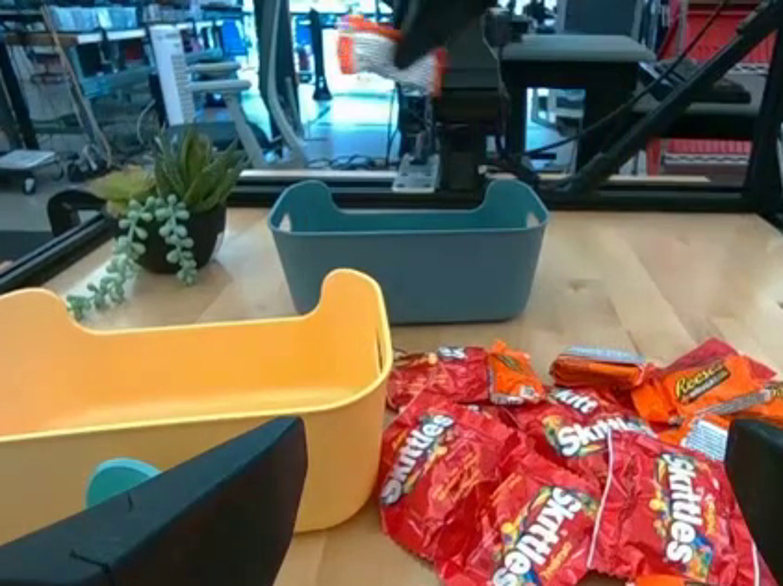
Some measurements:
Is the yellow bin @ column 28, row 397 more or less of a hazard to an arm working on the right side of the view than to one on the left? Answer: less
For the red candy packet @ column 518, row 568 to come early in a sideways sweep across the picture, which side should the sweep start on, right or left? Answer: right
